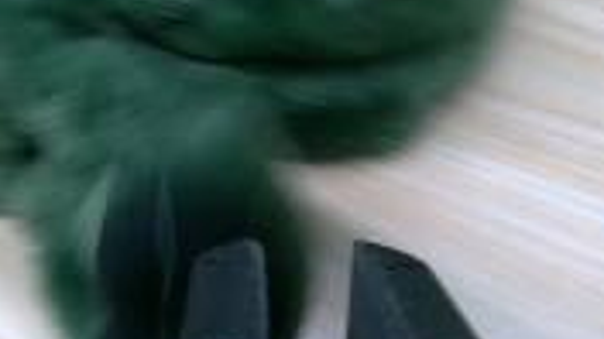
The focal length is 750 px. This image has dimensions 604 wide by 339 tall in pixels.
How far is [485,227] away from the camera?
0.554 feet

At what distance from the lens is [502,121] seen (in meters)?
0.19

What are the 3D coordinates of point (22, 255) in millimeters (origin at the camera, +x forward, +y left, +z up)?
(175, 68, -21)

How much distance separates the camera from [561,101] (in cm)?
19.0

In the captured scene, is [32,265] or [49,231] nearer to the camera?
[49,231]

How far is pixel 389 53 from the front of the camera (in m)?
0.18

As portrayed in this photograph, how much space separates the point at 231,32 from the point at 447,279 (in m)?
0.07

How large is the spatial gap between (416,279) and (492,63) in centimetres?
12.2

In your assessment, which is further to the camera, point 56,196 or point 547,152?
point 547,152

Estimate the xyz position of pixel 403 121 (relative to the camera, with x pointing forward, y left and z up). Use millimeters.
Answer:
(187, -24, 11)

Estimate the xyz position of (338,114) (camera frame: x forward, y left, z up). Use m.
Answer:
(0.177, -0.008, 0.012)

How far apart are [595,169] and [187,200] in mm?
106

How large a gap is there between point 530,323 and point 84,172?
0.09 m

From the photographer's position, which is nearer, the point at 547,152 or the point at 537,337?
the point at 537,337

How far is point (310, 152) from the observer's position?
7.21 inches

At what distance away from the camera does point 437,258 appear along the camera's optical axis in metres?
0.17

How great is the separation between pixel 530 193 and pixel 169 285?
0.10 m

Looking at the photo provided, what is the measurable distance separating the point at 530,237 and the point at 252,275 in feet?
0.31

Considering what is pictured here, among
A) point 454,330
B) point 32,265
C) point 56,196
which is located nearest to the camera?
point 454,330

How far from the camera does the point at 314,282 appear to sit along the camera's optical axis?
159mm

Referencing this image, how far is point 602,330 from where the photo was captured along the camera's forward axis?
0.496ft

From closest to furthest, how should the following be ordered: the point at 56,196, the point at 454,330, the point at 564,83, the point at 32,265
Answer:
1. the point at 454,330
2. the point at 56,196
3. the point at 32,265
4. the point at 564,83

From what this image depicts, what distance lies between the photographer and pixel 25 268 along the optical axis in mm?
173
